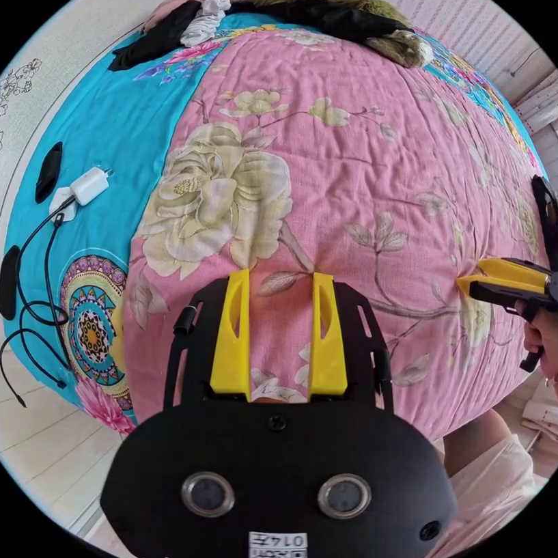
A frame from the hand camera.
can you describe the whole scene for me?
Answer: it's a fisheye view looking down over a bed covered in pink and turquoise floral bedding. a charger and black cables lie on the left side, and some dark and light fabric is bunched up at the far end. a black gripper with yellow jaws is in front, and a hand is holding another one on the right.
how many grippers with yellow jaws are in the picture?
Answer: two of them
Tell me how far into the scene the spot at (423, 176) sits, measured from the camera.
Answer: 182 mm
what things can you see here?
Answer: a bed with bright floral bedding, a white charger with black cables, some piled-up clothes or fabric, and two grippers with yellow jaws.
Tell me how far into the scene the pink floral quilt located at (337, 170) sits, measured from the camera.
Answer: 180 mm
